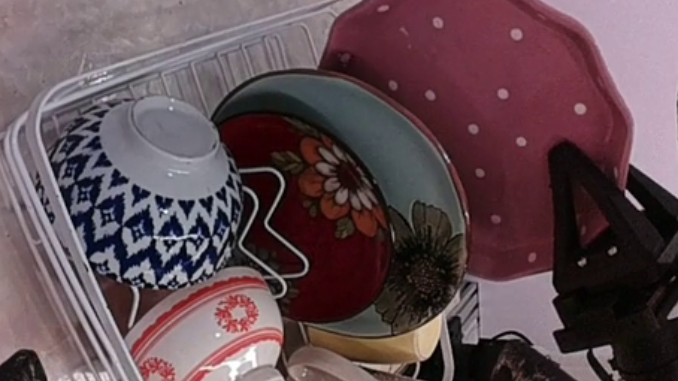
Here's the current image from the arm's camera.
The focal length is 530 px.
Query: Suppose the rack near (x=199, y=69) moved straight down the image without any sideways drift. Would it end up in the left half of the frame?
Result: yes
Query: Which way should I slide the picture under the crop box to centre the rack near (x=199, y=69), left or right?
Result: right
